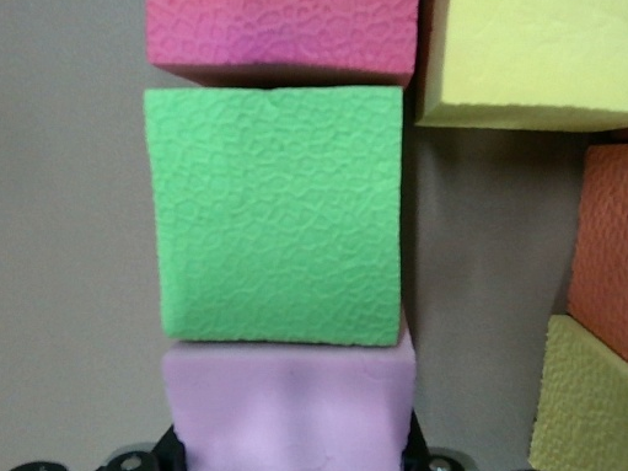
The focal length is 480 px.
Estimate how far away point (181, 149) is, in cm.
10.7
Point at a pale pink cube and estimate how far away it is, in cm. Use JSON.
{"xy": [289, 428], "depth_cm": 11.8}
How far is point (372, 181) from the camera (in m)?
0.105
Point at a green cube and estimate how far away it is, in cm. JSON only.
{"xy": [277, 215], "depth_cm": 10.7}
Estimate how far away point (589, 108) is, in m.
0.102
